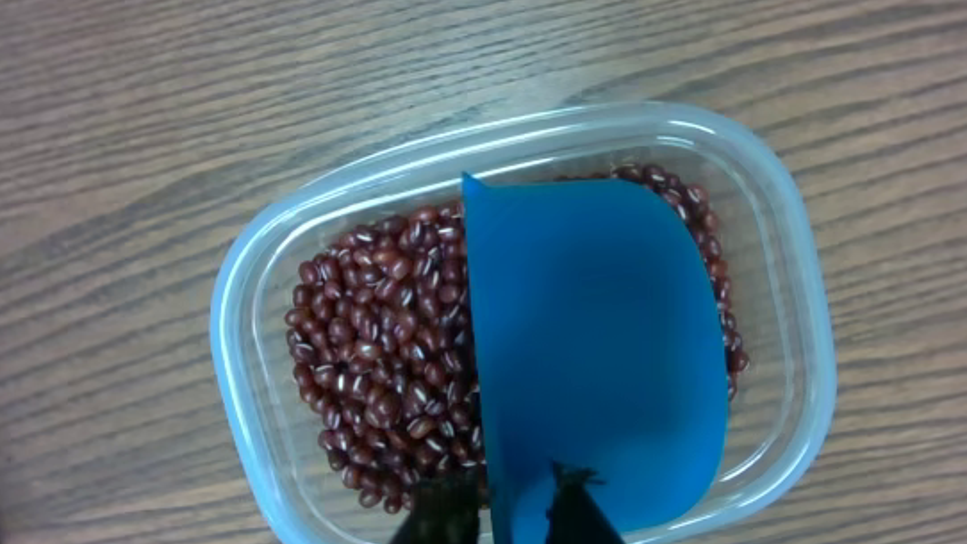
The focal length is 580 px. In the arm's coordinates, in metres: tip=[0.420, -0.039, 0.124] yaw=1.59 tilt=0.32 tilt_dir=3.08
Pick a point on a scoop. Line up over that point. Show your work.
Scoop: at (602, 364)
Going straight down, the gripper lands at: (511, 346)
Error right in the picture ≈ 0.016 m
Error up in the picture ≈ 0.019 m (measured parallel to the ground, though from here the point appears below the landing spot)
Picture right, in the arm's axes = (cos(yaw), sin(yaw)) = (cos(1.59), sin(1.59)) = (-0.019, 1.000)
Picture up, in the arm's axes = (-sin(yaw), cos(yaw)) = (-1.000, -0.019)
Move = error right × picture right + error up × picture up = 0.016 × (-0.019, 1.000) + 0.019 × (-1.000, -0.019) = (-0.019, 0.016) m
Goal = tip + move = (0.420, -0.039) + (-0.019, 0.016) = (0.401, -0.023) m
Distance to move = √((-0.019)² + 0.016²) = 0.025 m
Lined up before moving (within 0.02 m)? 0.025 ≥ 0.02, so no
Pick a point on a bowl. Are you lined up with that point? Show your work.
Bowl: at (537, 147)
Going straight down, the gripper lands at: (511, 346)
Error right in the picture ≈ 0.005 m
Error up in the picture ≈ 0.066 m
Picture right, in the arm's axes = (cos(yaw), sin(yaw)) = (cos(1.59), sin(1.59)) = (-0.019, 1.000)
Picture up, in the arm's axes = (-sin(yaw), cos(yaw)) = (-1.000, -0.019)
Move = error right × picture right + error up × picture up = 0.005 × (-0.019, 1.000) + 0.066 × (-1.000, -0.019) = (-0.066, 0.004) m
Goal = tip + move = (0.420, -0.039) + (-0.066, 0.004) = (0.354, -0.035) m
Distance to move = √((-0.066)² + 0.004²) = 0.066 m
Lined up (within 0.02 m)? 0.066 ≥ 0.02, so no
